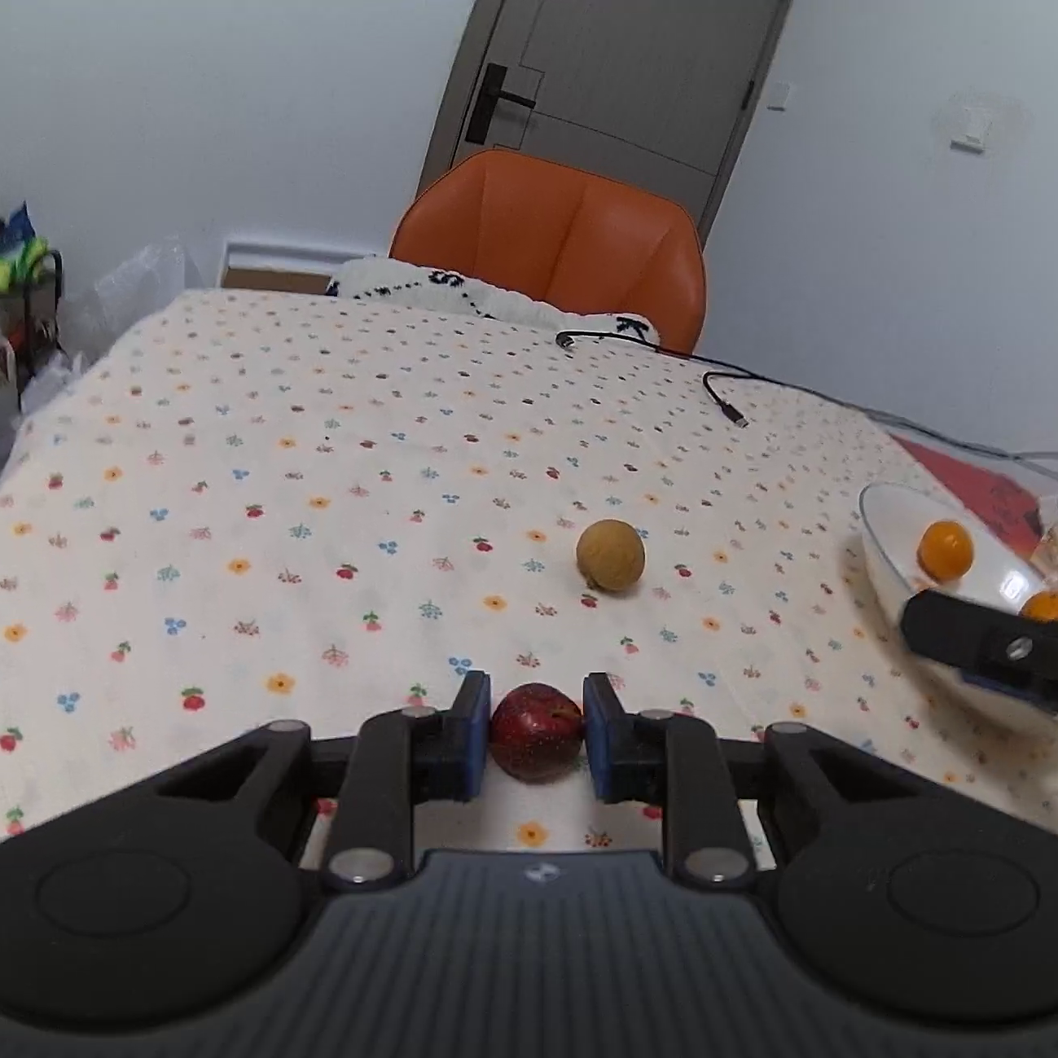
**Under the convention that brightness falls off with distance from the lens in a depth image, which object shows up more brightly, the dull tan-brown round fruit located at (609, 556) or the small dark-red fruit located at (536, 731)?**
the small dark-red fruit

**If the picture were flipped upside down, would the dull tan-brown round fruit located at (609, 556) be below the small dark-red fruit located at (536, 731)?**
yes

